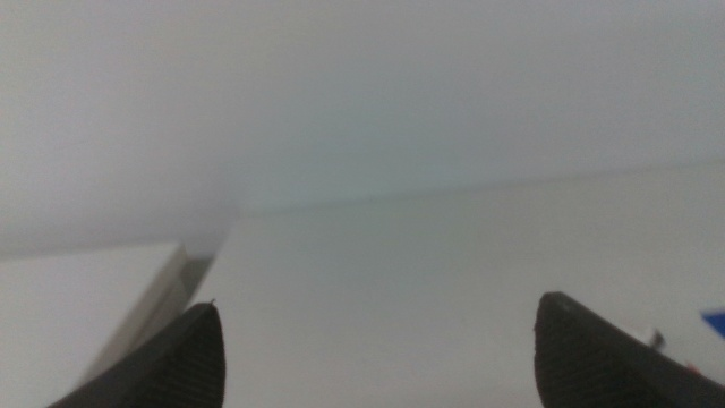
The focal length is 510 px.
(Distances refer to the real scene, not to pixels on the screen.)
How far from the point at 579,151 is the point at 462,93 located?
167 millimetres

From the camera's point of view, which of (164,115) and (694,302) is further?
(164,115)

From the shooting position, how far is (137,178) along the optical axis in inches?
26.37

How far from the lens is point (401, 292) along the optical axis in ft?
1.544

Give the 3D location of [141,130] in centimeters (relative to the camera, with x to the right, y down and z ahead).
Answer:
(-28.2, -9.4, 64.0)

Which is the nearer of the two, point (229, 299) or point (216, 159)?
point (229, 299)

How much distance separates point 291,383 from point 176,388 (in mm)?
315

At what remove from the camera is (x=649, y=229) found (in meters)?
0.504

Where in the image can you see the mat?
(716, 323)

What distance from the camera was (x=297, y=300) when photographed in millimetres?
484

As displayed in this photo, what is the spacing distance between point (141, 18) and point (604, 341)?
2.032ft

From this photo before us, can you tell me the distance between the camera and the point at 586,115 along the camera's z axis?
61.9 centimetres

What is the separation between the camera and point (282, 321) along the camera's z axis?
459mm

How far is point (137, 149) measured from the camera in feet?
2.137

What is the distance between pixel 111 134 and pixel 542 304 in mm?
648

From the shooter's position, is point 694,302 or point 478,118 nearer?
point 694,302

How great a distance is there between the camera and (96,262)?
2.001 feet

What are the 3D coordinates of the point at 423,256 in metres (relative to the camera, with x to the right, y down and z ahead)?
(0.056, 0.051, 0.519)
